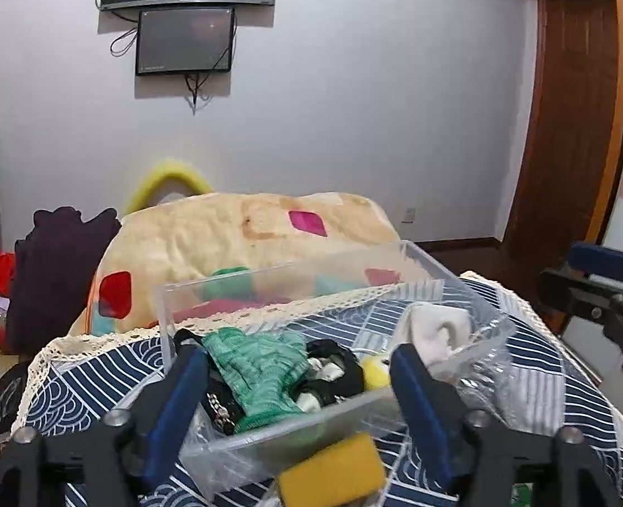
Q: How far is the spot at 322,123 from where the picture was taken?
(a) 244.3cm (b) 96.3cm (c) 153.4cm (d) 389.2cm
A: (c) 153.4cm
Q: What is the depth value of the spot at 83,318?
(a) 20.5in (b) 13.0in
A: (a) 20.5in
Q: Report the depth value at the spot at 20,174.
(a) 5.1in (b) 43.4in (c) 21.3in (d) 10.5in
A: (b) 43.4in
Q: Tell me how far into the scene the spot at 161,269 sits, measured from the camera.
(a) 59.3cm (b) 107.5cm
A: (a) 59.3cm
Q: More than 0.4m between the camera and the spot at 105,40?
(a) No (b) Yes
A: (b) Yes
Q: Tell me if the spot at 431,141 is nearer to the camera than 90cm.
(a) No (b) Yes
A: (a) No
